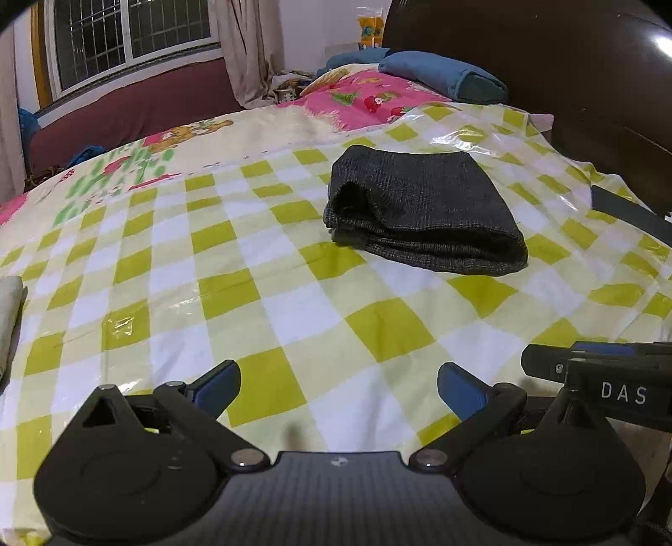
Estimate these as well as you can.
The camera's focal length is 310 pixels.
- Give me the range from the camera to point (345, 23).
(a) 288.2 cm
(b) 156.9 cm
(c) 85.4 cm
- b
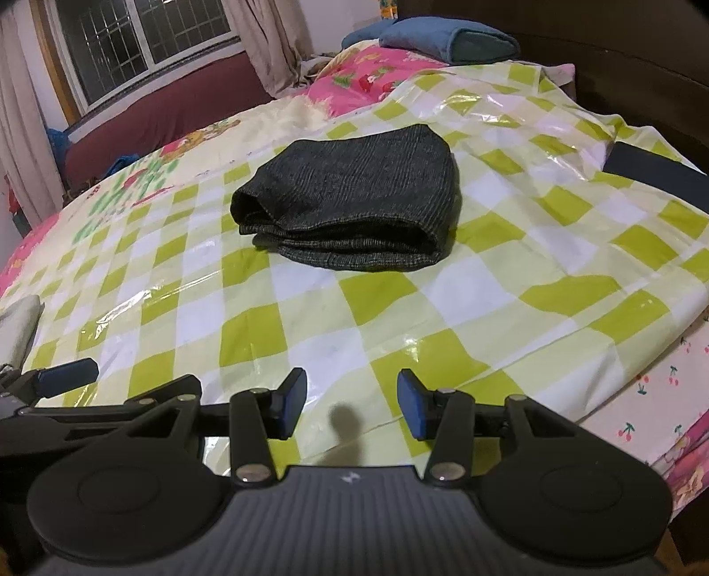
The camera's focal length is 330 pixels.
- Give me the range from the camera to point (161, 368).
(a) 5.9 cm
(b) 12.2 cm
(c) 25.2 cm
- c
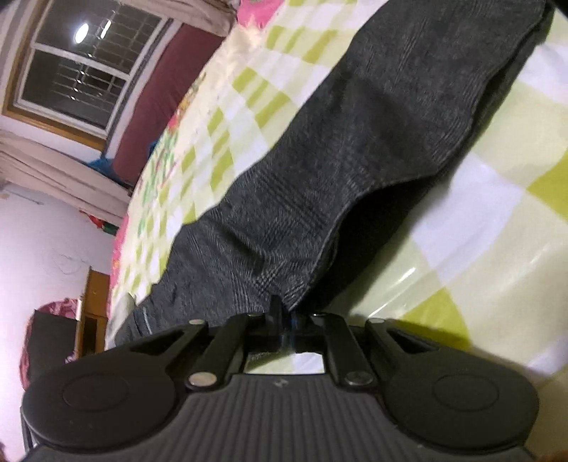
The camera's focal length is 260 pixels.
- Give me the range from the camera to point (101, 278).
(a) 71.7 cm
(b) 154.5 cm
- b
